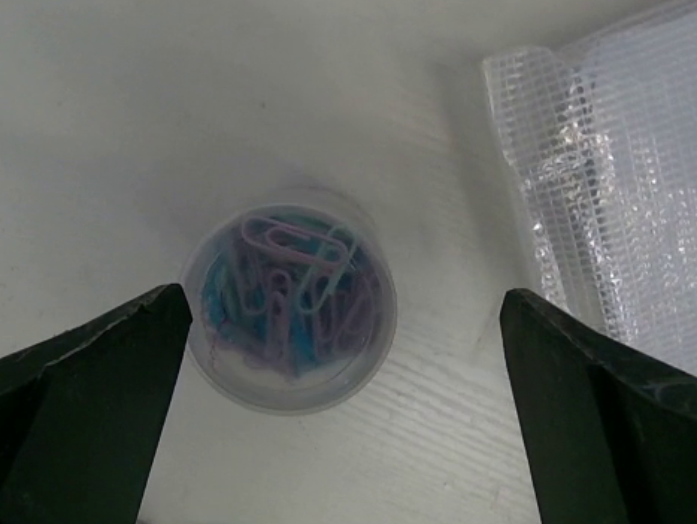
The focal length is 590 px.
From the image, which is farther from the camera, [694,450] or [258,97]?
[258,97]

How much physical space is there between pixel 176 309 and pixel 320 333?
57 mm

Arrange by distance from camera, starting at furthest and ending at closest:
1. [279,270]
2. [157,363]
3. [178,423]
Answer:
[178,423]
[279,270]
[157,363]

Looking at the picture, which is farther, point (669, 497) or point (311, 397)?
point (311, 397)

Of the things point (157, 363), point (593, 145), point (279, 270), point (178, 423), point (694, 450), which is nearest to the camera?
point (694, 450)

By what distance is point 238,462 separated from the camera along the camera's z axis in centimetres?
22.4

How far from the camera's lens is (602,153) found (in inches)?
6.30

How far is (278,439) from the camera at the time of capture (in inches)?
8.71

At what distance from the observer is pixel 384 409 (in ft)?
0.714

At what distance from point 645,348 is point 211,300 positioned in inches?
5.41

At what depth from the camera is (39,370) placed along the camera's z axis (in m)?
0.091

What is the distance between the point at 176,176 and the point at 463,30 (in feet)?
0.355

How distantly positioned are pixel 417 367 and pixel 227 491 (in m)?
0.087

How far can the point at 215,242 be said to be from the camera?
0.202m

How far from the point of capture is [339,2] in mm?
188

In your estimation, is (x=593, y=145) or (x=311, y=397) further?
(x=311, y=397)

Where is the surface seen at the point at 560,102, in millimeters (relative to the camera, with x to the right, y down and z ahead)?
(58, -43, 156)

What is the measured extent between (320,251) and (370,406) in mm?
64

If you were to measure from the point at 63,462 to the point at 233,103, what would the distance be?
13.2 cm

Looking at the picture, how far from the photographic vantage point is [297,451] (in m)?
0.222

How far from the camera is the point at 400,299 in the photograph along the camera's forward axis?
20.8 centimetres

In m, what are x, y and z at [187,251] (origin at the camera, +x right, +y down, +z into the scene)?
(-0.056, -0.004, 0.207)

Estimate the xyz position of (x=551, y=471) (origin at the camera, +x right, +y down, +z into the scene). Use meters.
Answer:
(0.039, 0.040, 0.112)
